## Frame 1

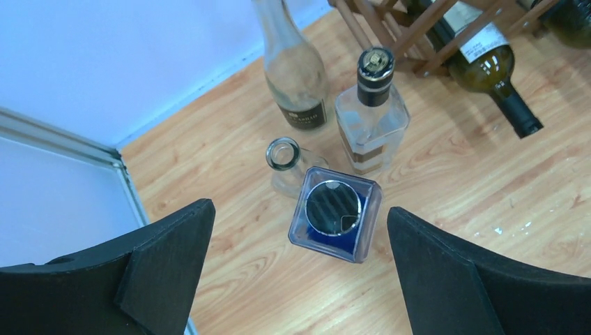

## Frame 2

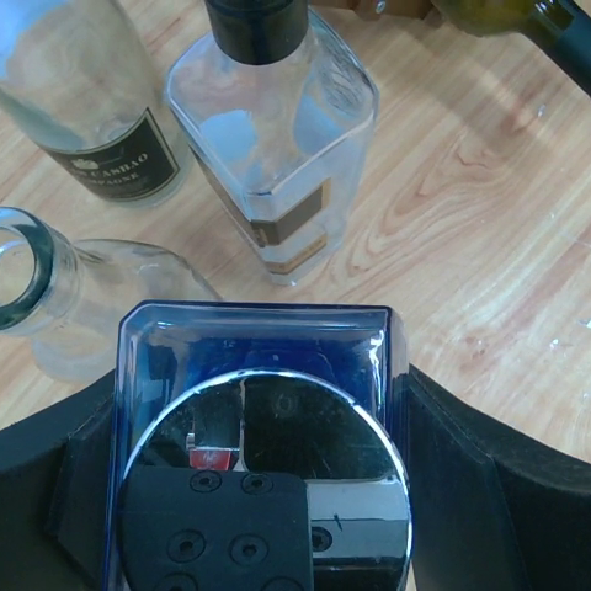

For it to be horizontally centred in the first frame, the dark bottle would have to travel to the left.
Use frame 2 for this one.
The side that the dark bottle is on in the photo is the right.
